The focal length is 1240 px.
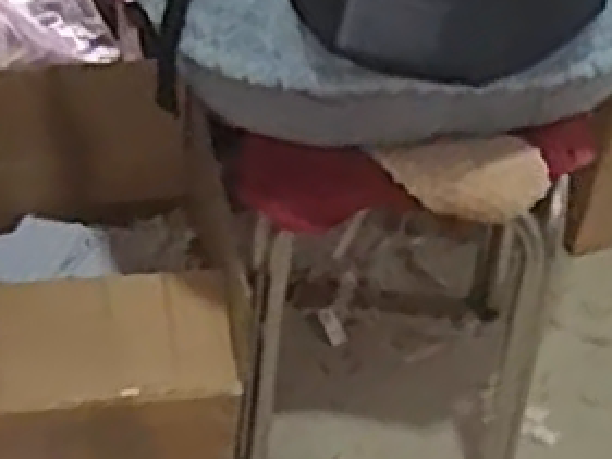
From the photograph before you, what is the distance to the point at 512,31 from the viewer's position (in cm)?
93.3

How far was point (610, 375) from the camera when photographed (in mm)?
1511

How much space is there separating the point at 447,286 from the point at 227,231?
29.7cm

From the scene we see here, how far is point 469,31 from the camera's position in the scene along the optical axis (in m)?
0.93

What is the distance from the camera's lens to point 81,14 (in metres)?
1.66

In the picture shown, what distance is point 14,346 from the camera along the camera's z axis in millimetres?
1218

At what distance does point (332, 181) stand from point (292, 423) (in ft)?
1.41

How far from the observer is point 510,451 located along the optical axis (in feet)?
4.53

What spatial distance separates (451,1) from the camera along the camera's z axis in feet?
3.01

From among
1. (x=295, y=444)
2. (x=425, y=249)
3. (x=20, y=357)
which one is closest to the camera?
(x=20, y=357)

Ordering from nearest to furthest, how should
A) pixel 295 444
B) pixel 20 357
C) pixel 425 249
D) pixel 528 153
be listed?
1. pixel 528 153
2. pixel 20 357
3. pixel 295 444
4. pixel 425 249

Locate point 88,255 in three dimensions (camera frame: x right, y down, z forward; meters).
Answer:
(-0.258, 0.031, 1.455)

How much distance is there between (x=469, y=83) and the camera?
38.20 inches

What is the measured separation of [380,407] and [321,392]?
0.231ft

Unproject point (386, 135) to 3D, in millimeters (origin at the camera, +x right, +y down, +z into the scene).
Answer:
(67, -79, 1066)

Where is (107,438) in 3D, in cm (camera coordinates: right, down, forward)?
(-20.3, 21.5, 125.2)

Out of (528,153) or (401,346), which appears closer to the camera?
(528,153)

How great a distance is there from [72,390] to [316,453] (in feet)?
1.05

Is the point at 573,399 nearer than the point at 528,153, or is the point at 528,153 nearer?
the point at 528,153

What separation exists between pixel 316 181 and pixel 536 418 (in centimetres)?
52.8

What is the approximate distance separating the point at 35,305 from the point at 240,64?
1.301ft

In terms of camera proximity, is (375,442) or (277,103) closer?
(277,103)

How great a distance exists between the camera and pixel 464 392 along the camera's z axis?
1.47 meters
